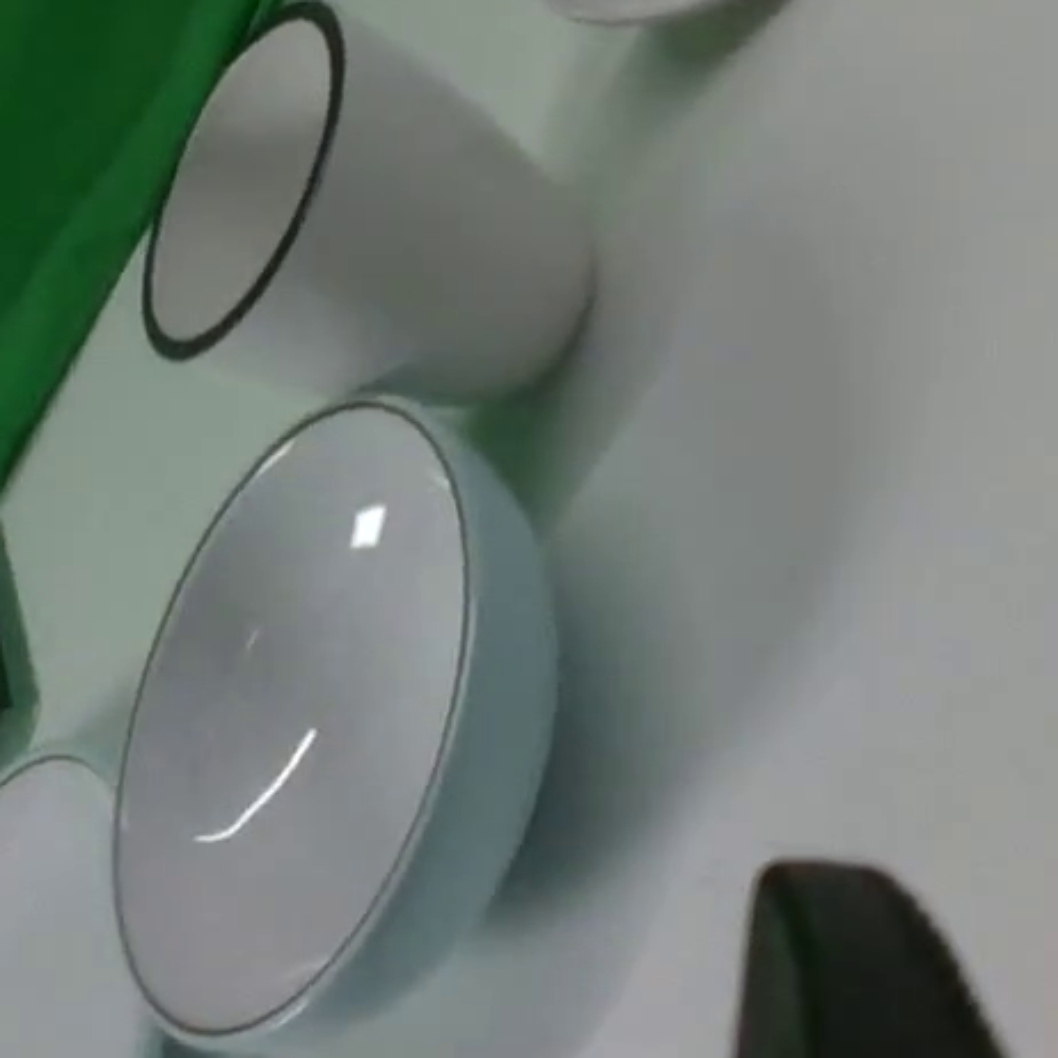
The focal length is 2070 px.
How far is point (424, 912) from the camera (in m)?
0.35
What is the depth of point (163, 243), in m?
0.44
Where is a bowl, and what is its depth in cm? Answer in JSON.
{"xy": [308, 713], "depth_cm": 45.5}
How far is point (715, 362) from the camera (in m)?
0.39
